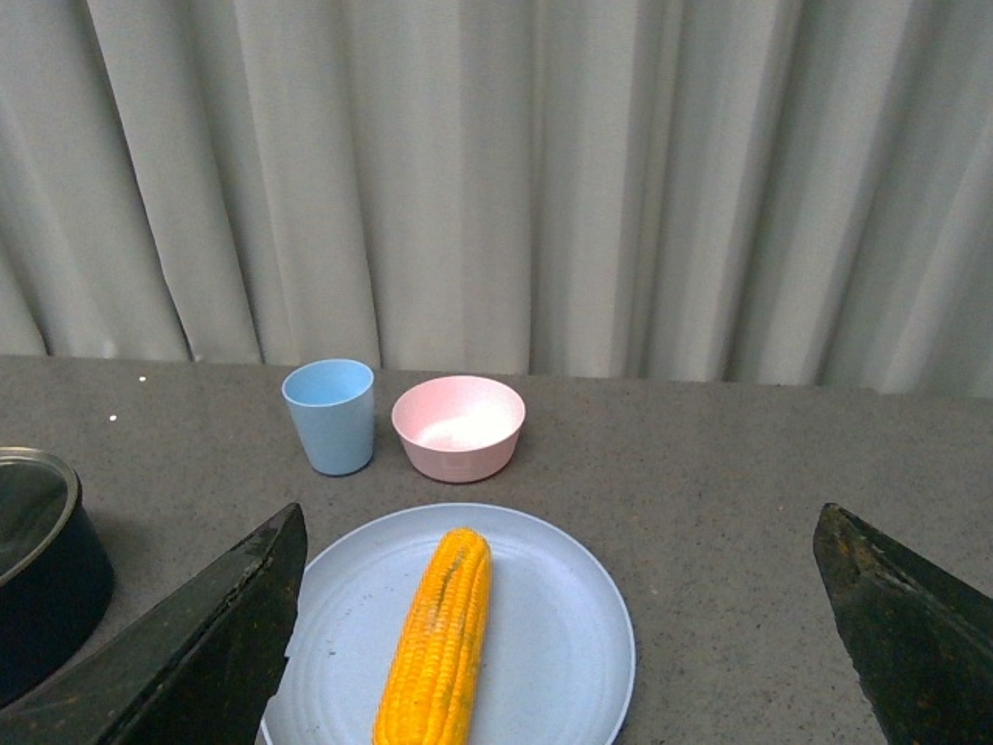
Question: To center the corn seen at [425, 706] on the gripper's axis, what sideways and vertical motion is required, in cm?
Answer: left by 4.5 cm and down by 23.1 cm

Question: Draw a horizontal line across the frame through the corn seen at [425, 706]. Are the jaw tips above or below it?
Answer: above

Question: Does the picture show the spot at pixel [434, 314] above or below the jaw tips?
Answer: above

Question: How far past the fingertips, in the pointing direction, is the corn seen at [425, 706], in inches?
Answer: 4.4 in

